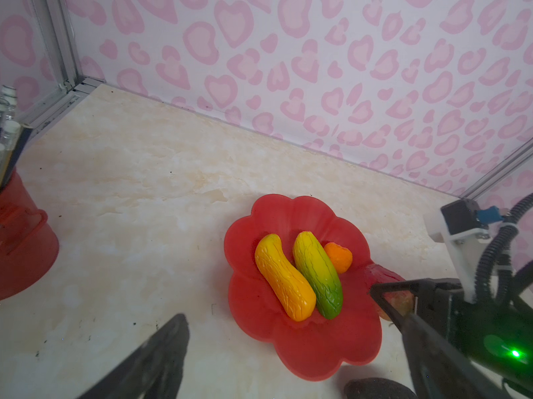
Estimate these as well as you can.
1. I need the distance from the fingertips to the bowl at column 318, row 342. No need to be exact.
23 centimeters
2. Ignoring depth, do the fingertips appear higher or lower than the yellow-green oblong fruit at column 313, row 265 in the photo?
lower
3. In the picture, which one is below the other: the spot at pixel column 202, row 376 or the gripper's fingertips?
the spot at pixel column 202, row 376
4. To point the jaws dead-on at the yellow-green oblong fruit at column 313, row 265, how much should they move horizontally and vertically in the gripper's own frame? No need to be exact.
3 centimeters right, then 14 centimeters down
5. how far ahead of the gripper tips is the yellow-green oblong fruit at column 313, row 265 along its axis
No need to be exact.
19 centimeters
